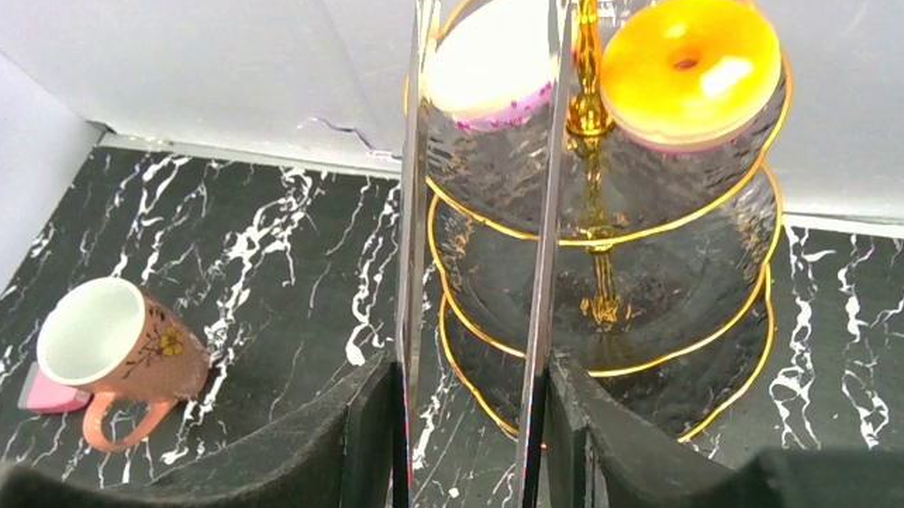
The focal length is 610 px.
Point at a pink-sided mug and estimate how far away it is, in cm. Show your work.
Location: (120, 351)
Edge pixels: (64, 296), (164, 416)
Size in pixels = √((164 - 64)² + (416 - 296)²) = 156 px
Physical size ≈ 11.4 cm
Depth = focal length × physical size / size in pixels = 610 × 11.4 / 156 = 44.6 cm
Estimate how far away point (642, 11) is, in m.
0.247
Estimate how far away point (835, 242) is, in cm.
46.3
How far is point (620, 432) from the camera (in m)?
0.092
